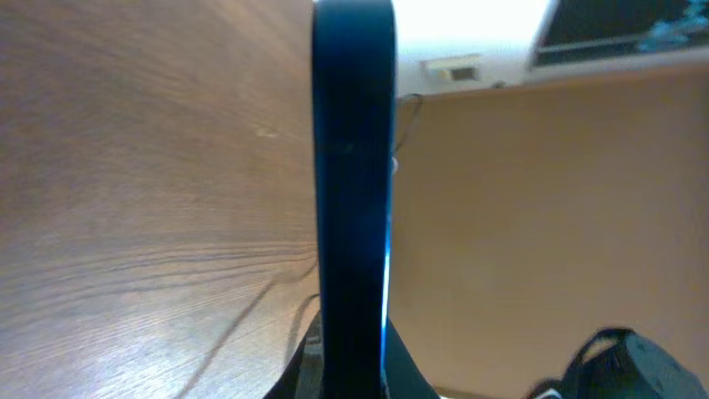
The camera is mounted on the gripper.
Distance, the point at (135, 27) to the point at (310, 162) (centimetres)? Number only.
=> 30.6
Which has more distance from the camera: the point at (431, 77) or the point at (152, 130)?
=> point at (431, 77)
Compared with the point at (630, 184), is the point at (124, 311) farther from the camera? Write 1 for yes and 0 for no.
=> 0
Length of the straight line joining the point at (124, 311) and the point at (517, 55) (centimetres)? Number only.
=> 84.0
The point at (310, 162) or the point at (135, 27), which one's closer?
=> point at (135, 27)
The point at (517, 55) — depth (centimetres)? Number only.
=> 78.2
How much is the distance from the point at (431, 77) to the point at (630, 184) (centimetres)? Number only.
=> 52.9
